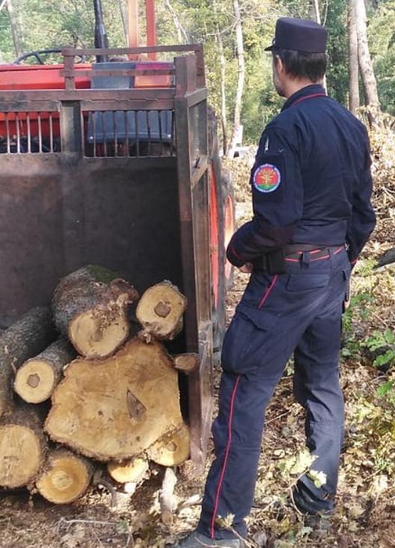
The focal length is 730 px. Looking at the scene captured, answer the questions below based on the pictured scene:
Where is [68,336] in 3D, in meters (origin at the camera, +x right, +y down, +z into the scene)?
(-0.61, 0.29, 3.42)

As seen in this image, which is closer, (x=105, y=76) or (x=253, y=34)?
(x=105, y=76)

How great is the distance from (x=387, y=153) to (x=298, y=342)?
7.02 meters

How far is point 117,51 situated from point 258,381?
5.75 feet

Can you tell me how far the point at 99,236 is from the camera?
12.5 feet

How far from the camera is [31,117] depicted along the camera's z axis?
4285mm

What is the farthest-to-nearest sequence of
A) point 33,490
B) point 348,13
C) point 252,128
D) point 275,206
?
point 252,128 → point 348,13 → point 33,490 → point 275,206

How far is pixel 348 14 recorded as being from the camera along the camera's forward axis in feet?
58.1

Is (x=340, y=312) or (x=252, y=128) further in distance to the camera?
(x=252, y=128)

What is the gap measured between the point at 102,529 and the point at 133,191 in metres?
1.65

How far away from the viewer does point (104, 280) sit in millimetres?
3662

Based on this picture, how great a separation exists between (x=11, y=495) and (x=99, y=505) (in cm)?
45

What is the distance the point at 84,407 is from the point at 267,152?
1482 mm

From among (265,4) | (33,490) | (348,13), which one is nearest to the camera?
(33,490)

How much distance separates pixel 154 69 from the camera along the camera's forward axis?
4070mm

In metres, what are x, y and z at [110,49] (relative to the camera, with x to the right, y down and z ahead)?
(-0.42, -1.09, 3.54)

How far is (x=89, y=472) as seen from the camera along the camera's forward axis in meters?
3.41

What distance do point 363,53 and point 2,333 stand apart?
11.9 meters

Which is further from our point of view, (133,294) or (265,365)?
(133,294)

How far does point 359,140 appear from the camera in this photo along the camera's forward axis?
3064 mm

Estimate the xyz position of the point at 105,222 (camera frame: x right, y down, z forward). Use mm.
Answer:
(-477, -269, 3797)

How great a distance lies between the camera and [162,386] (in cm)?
351

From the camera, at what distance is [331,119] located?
291cm
